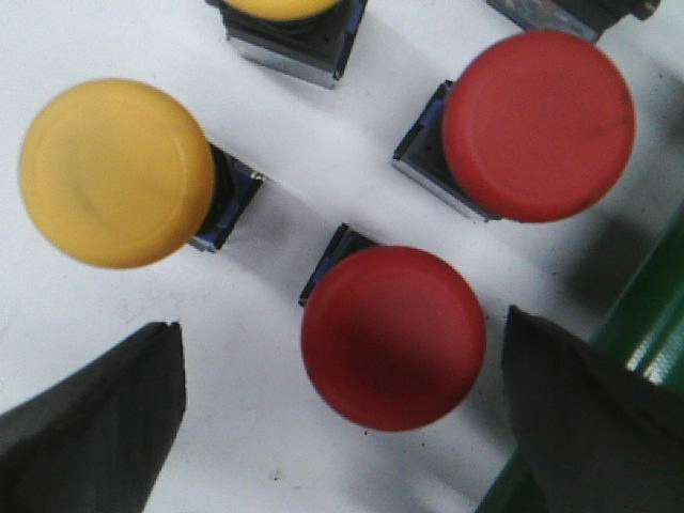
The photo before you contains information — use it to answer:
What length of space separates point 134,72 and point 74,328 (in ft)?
0.290

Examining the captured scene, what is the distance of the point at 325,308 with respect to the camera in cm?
10.6

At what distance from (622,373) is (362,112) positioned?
0.119 meters

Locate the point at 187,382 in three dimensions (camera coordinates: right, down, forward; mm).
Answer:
(-53, 51, 181)

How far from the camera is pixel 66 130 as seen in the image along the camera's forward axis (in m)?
0.103

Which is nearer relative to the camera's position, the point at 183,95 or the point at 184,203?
the point at 184,203

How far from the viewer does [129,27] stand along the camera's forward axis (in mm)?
173

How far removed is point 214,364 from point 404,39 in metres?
0.128

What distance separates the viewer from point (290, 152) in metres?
0.178

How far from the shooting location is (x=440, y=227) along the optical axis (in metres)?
0.181

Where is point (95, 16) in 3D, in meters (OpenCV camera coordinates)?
(-0.081, -0.071, 0.173)

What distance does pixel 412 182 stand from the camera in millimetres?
179

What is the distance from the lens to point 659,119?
0.181 meters

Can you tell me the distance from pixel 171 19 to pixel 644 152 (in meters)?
0.166

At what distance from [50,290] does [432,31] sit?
15.5cm

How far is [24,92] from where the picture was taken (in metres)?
0.174

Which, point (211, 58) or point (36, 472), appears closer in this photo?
point (36, 472)

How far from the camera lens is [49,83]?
0.570 feet

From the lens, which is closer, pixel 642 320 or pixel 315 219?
pixel 642 320

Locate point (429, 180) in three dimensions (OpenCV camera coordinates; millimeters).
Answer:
(26, -16, 156)

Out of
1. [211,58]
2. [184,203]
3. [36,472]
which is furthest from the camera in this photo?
[211,58]

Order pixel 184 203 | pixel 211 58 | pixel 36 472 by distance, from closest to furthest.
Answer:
pixel 36 472 < pixel 184 203 < pixel 211 58
